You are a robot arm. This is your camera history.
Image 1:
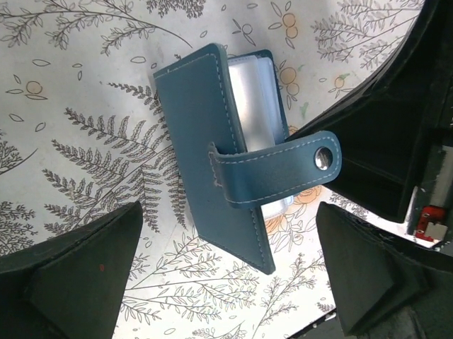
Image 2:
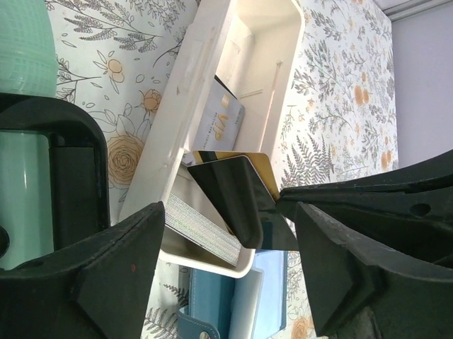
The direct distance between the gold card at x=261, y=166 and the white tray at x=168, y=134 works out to 3.1 inches.
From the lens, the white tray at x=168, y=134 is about 8.6 inches away.
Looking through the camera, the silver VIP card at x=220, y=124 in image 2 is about 11.2 inches away.
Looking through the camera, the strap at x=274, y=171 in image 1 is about 4.6 inches away.
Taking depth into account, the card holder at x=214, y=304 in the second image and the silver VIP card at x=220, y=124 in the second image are 6.5 inches apart.
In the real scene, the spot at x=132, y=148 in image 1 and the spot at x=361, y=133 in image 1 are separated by 5.2 inches, point to point.
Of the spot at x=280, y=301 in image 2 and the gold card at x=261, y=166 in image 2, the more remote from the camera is the spot at x=280, y=301 in image 2.
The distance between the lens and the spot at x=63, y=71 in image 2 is 8.1 inches.
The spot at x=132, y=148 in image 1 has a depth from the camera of 7.5 inches.
